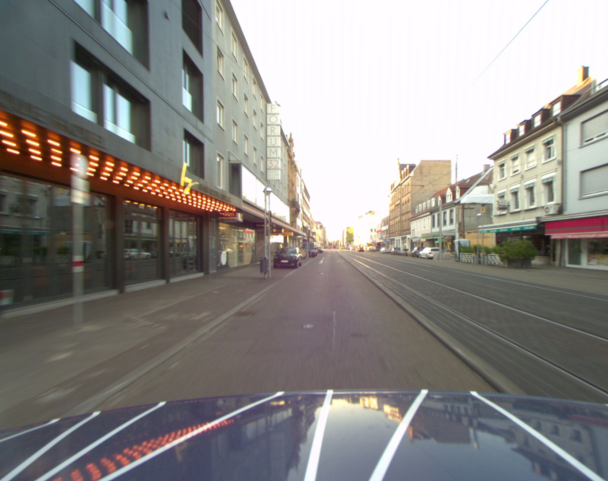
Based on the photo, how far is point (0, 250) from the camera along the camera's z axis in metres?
6.52

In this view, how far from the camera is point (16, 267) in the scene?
6.61 metres

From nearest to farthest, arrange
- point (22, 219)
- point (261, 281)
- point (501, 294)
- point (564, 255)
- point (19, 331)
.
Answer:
point (19, 331) → point (22, 219) → point (501, 294) → point (261, 281) → point (564, 255)

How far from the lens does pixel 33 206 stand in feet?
22.8

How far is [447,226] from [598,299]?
33.6 m

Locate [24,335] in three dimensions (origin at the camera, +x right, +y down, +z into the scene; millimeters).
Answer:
(-5139, 1782, 5642)

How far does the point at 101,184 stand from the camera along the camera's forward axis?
8.61 m

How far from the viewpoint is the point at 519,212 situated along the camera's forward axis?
22.9 m

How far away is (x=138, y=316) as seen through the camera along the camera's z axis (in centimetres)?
696

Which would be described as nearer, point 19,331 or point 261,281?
point 19,331

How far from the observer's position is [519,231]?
75.0 ft

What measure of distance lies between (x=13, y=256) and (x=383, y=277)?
12.3m

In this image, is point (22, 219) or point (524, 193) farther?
point (524, 193)

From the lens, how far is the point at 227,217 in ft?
50.4

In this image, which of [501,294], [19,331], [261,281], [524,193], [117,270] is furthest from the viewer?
[524,193]

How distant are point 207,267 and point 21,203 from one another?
8.75 metres

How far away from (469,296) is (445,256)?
87.2 ft

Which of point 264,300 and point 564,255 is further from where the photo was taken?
point 564,255

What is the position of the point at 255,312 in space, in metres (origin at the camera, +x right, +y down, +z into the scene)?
(-1.26, 1.92, 7.53)

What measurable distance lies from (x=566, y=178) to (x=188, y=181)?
2367 centimetres

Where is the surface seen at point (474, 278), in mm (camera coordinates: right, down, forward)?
(8066, 1793, 12372)

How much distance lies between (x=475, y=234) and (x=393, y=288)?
26.2m

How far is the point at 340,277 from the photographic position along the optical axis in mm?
14644
